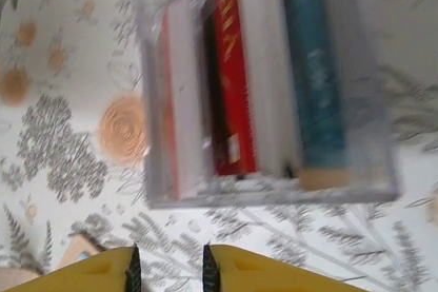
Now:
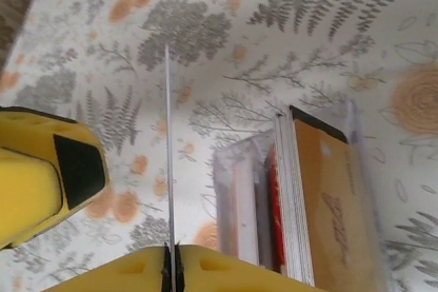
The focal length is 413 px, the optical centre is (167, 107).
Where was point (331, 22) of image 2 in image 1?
out of view
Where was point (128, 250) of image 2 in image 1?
[22, 137]
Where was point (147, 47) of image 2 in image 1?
out of view
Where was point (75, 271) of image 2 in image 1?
out of view
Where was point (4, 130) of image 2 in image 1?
out of view
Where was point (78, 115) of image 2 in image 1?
out of view
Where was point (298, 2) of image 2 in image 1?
out of view
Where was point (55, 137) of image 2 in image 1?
moved
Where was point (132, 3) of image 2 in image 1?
out of view
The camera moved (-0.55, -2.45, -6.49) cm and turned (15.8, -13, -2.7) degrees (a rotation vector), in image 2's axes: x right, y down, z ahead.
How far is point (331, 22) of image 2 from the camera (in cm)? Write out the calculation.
In image 1: out of view, so can't triangulate
Estimated depth ≈ 30.8 cm
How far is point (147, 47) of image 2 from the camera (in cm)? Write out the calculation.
In image 1: out of view, so can't triangulate
Estimated depth ≈ 44.7 cm
